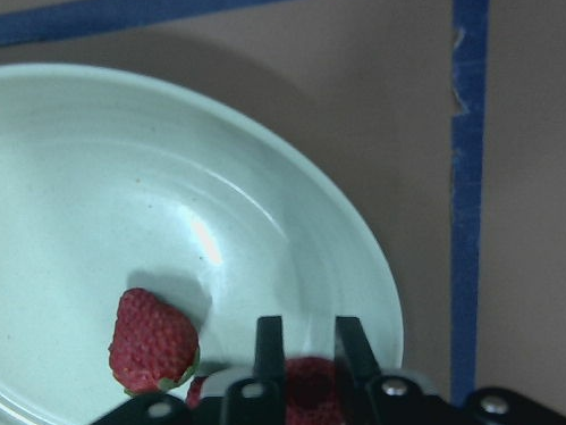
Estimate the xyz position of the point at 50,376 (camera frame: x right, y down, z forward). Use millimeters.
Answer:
(-95, 67, 213)

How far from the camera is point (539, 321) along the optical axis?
20.4 cm

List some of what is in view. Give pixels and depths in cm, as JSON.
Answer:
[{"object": "plate", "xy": [36, 199], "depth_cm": 17.5}]

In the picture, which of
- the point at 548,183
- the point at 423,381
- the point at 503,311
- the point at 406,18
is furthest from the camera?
the point at 503,311

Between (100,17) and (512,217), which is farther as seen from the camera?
(512,217)

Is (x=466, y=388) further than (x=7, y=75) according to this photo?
Yes

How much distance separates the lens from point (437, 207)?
0.591 ft

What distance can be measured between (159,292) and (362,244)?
78 mm

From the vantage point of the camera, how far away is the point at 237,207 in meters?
0.17

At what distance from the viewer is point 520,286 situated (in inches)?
7.71

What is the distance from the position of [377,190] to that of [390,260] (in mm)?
29

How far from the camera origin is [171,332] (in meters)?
0.18

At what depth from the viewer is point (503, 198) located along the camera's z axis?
7.01 inches

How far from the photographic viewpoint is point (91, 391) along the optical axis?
0.707 feet

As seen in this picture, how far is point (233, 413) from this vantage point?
0.10m

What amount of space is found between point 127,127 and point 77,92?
17mm

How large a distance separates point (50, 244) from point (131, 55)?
0.242 feet

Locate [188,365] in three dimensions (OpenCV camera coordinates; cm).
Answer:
(-3.3, 5.4, 18.6)
